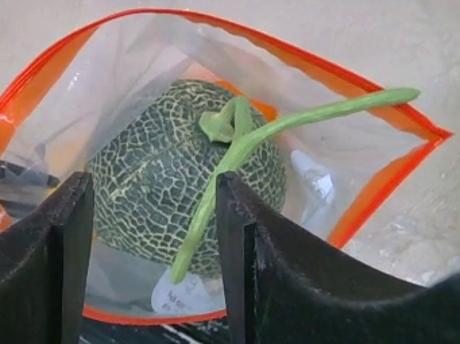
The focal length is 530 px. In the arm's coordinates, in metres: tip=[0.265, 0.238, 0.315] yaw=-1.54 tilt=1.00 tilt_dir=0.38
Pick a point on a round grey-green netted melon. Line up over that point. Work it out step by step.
Round grey-green netted melon: pixel (153, 172)
Where the gripper would land: (340, 147)
Offset right in the picture ≈ -0.028 m
Offset up in the picture ≈ -0.001 m
Picture right, in the arm's axes = (cos(yaw), sin(yaw)) = (cos(-1.54), sin(-1.54)) = (0.031, -1.000)
Picture up, in the arm's axes = (-sin(yaw), cos(yaw)) = (1.000, 0.031)
Move = offset right × picture right + offset up × picture up = -0.028 × (0.031, -1.000) + (-0.001) × (1.000, 0.031) = (-0.002, 0.028) m
Target = tip + move = (0.265, 0.238) + (-0.002, 0.028) = (0.263, 0.266) m
Length of the move = √((-0.002)² + 0.028²) = 0.028 m
Lined up already (within 0.02 m)? 0.028 ≥ 0.02, so no
